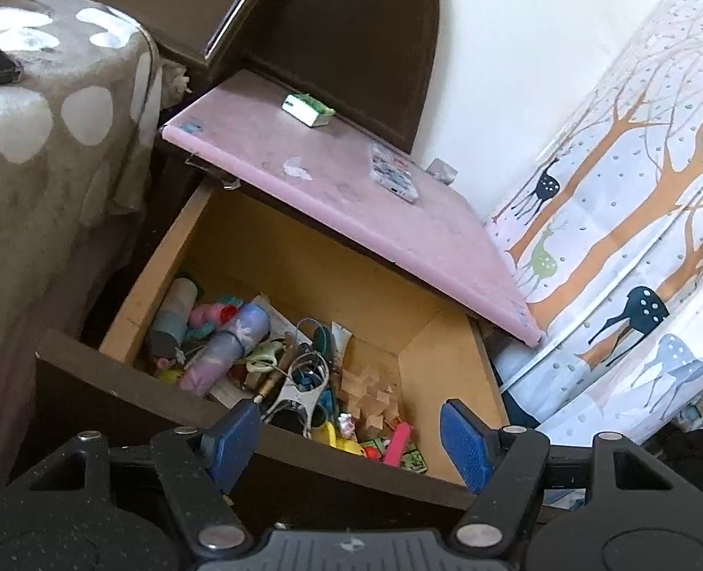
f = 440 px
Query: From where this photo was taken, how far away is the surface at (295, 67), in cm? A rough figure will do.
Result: About 66 centimeters
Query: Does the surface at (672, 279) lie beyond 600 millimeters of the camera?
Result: Nope
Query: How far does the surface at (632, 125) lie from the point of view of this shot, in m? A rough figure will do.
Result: About 0.48 meters
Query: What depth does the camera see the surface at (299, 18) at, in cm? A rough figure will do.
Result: About 61 centimeters
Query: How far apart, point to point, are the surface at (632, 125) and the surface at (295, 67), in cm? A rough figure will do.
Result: About 53 centimeters
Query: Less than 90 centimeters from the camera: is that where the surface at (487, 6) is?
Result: Yep
